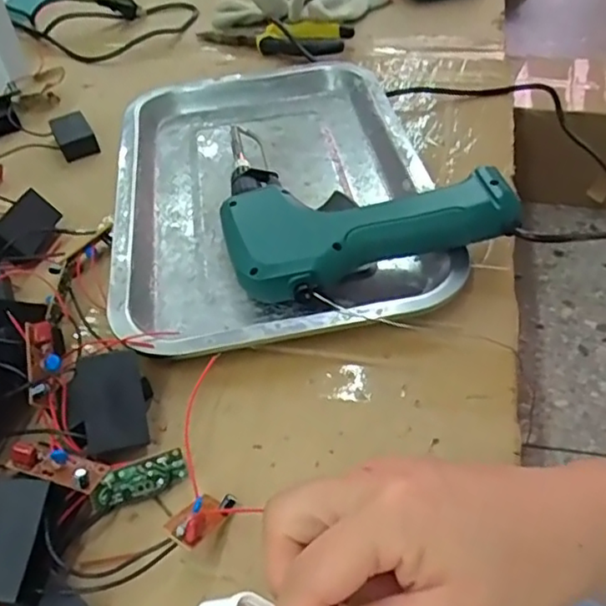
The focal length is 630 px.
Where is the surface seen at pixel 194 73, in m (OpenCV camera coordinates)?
(-0.105, -0.221, 0.608)

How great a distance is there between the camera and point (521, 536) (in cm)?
20.7

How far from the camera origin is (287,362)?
1.148 feet

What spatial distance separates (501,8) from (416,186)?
353mm

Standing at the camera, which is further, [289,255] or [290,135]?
[290,135]

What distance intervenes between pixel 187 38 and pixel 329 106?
0.216 m

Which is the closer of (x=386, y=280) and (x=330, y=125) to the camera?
(x=386, y=280)

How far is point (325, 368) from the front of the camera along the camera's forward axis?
34.3cm

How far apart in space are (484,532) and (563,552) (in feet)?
0.090

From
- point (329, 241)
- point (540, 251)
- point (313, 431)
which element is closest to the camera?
point (313, 431)

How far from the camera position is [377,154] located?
471 mm

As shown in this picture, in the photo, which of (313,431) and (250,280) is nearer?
(313,431)

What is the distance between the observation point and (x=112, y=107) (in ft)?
1.878

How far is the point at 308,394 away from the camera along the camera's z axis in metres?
0.336

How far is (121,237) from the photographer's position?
40.8 cm

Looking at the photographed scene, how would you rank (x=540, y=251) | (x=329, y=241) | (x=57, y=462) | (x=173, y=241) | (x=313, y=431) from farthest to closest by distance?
(x=540, y=251) → (x=173, y=241) → (x=329, y=241) → (x=313, y=431) → (x=57, y=462)

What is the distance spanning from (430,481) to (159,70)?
530 mm

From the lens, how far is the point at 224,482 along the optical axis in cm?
30.1

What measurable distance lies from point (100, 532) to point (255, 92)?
398 millimetres

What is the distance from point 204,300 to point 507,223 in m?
0.184

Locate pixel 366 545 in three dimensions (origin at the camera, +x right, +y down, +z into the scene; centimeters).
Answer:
(2.1, 7.9, 20.5)

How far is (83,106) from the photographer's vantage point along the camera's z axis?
1.886ft

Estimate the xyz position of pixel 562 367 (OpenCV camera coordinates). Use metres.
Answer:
(0.544, 0.136, 1.319)
